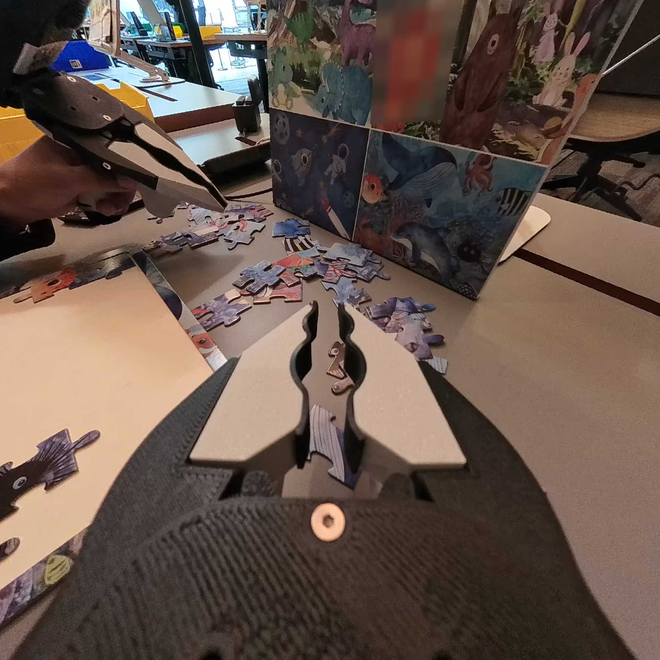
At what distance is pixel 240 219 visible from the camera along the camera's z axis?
372 mm

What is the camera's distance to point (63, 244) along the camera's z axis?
343mm

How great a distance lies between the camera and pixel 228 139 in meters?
0.614

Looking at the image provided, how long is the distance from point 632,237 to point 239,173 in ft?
1.822

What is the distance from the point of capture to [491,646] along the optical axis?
0.123 ft

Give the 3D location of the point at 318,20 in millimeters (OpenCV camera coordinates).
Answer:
(-9, -275, 246)

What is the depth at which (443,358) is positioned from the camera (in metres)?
0.216

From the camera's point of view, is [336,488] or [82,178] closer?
[336,488]

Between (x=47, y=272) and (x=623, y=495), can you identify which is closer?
(x=623, y=495)

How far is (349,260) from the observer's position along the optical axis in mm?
304

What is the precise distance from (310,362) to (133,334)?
20.8cm

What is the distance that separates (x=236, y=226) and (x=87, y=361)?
22.3 centimetres

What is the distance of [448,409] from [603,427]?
18.1 centimetres

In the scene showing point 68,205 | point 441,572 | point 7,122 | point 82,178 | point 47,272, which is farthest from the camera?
point 7,122

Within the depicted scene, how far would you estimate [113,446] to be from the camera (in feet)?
0.585

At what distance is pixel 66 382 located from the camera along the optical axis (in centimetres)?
21.1

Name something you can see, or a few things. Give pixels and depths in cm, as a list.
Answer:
- board (70, 357): 22.6 cm
- box (428, 214): 25.3 cm
- table (536, 393): 19.6 cm

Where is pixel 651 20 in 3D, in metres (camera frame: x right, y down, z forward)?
(0.185, -0.179, 0.160)
